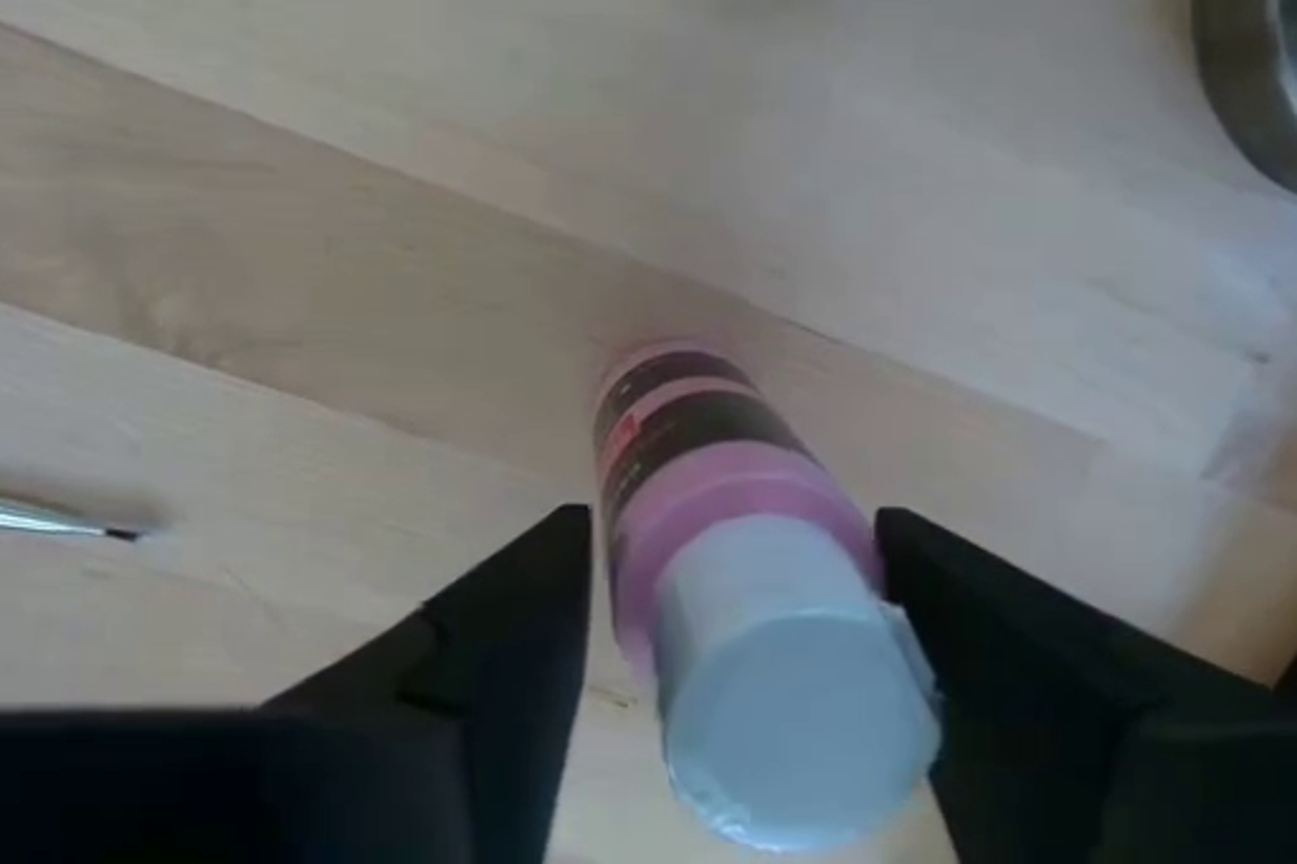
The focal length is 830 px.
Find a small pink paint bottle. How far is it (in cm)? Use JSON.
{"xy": [766, 644], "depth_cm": 7.1}
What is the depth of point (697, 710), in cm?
7.2
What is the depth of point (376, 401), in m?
0.16
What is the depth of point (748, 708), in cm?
7.2
